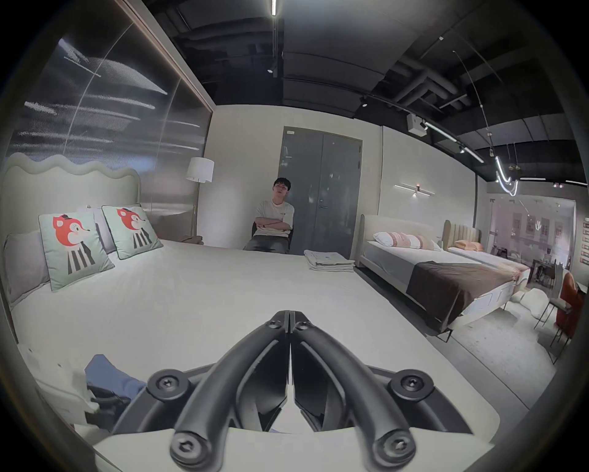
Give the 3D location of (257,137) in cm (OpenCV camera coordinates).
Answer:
(-63.1, -169.6, 262.4)

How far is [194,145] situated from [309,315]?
9.549 feet

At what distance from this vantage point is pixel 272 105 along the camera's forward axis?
8.337 feet

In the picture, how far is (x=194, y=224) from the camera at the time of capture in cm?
261.9

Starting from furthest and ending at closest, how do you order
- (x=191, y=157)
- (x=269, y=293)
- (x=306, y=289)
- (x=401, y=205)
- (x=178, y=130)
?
(x=401, y=205) → (x=191, y=157) → (x=178, y=130) → (x=306, y=289) → (x=269, y=293)

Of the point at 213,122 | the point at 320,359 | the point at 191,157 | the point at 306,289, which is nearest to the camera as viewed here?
the point at 320,359

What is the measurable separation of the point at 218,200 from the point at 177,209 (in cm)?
74.2

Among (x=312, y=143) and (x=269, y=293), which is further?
(x=312, y=143)

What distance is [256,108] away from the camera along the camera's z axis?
2530 millimetres

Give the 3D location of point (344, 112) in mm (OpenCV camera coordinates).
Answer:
(893, -2230, 2534)

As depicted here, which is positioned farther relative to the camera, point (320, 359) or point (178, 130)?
point (178, 130)

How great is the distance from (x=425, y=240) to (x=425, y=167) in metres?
1.65

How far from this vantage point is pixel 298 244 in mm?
2964

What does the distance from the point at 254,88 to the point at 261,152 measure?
1410mm

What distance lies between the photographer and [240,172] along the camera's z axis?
2.68m

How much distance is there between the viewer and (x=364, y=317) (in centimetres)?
56.3

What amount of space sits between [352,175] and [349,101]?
1.29 metres

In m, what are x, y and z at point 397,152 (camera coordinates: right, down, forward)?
(2.047, -1.678, 2.812)

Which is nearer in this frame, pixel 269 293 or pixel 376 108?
pixel 269 293

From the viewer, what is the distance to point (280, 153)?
2702 mm

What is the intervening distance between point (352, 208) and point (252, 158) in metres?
1.91

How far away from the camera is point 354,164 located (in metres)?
2.83

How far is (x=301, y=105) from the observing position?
2520 millimetres
